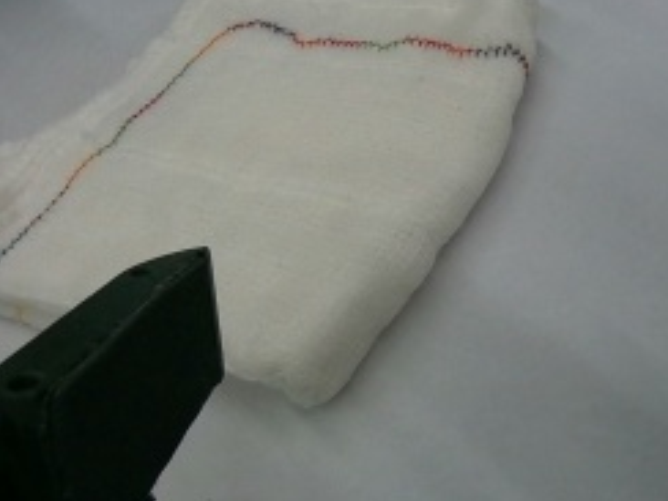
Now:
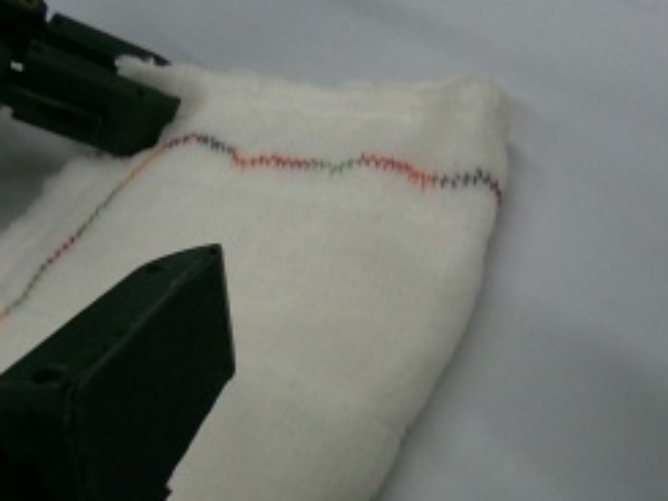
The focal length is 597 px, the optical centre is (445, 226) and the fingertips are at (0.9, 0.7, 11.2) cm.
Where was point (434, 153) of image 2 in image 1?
[469, 31]
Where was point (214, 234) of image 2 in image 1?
[277, 93]
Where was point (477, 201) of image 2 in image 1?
[507, 69]
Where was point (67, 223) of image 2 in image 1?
[147, 89]
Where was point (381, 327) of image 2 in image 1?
[424, 159]
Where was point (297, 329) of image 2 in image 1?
[350, 161]
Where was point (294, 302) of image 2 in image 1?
[347, 142]
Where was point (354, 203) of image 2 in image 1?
[399, 71]
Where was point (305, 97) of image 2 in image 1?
out of view
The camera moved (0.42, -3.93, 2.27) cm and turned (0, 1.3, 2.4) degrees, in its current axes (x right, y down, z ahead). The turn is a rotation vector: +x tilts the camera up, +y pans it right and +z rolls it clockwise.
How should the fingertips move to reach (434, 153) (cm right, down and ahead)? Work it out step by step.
Match in image 1: (469, 31)
Lens distortion: small
Corrected for the turn = (469, 31) rotated by (0, -1.3, -2.4) degrees = (447, 31)
Shift in y = 31 − 153 = -122 px
Pixels from centre = 31 − 226 = -195 px
Depth = (focal length × move down − pixels from centre × move ahead) ÷ shift = (597 × (-3.93) − (-195) × 2.27) ÷ (-122) = (-2346.21 − (-442.65)) ÷ (-122) = -1903.56 ÷ (-122) = 15.6 cm
Right of the camera = (x − centre x) × depth ÷ focal length = (434 − 445) × 15.6 ÷ 597 = -0.3 cm
Down from the camera = (y − centre y) × depth ÷ focal length = (153 − 226) × 15.6 ÷ 597 = -1.9 cm
Offset = (right, down, depth) − fingertips = (-0.3, -1.9, 15.6) − (0.9, 0.7, 11.2) = (-1.2, -2.6, 4.4) cm
Between the fingers? no
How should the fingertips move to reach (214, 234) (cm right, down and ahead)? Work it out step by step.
Match in image 1: (277, 93)
Lens distortion: small
Corrected for the turn = (277, 93) rotated by (0, -1.3, -2.4) degrees = (257, 100)
Shift in y = 100 − 234 = -134 px
Pixels from centre = 100 − 226 = -126 px
Depth = (focal length × move down − pixels from centre × move ahead) ÷ shift = (597 × (-3.93) − (-126) × 2.27) ÷ (-134) = (-2346.21 − (-286.02)) ÷ (-134) = -2060.19 ÷ (-134) = 15.4 cm
Right of the camera = (x − centre x) × depth ÷ focal length = (214 − 445) × 15.4 ÷ 597 = -6.0 cm
Down from the camera = (y − centre y) × depth ÷ focal length = (234 − 226) × 15.4 ÷ 597 = 0.2 cm
Offset = (right, down, depth) − fingertips = (-6.0, 0.2, 15.4) − (0.9, 0.7, 11.2) = (-6.9, -0.5, 4.2) cm
Between the fingers? no
